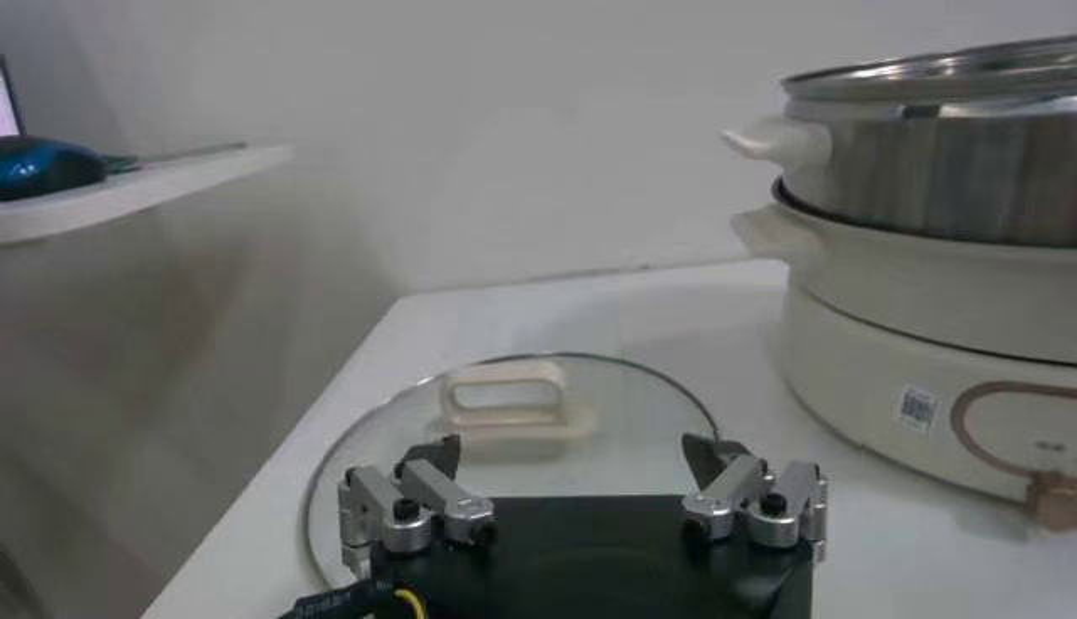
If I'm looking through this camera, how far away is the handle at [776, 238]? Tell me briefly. About 337 mm from the camera.
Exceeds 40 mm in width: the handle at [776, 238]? nope
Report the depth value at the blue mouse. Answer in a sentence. I'd estimate 364 mm.
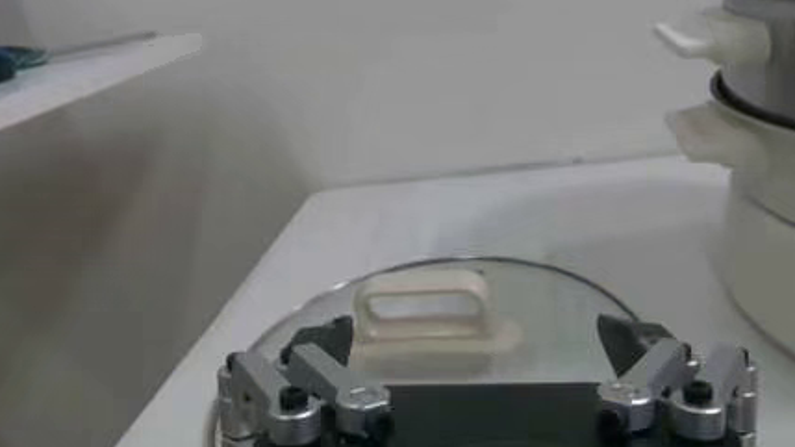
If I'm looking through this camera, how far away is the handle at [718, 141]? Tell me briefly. About 343 mm from the camera.
